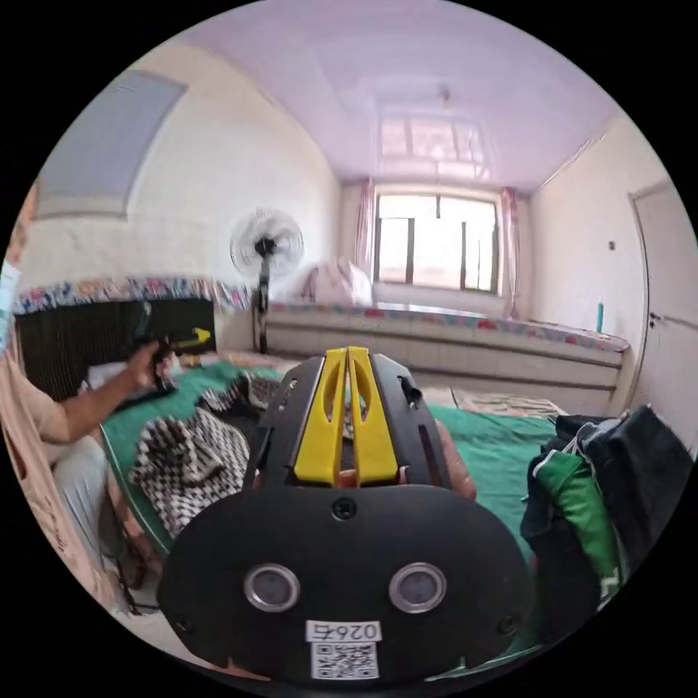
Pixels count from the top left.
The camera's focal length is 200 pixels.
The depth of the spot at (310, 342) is 3.11 metres.
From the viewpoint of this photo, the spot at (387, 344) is 2.75 metres away.
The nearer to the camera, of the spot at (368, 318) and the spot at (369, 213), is the spot at (368, 318).
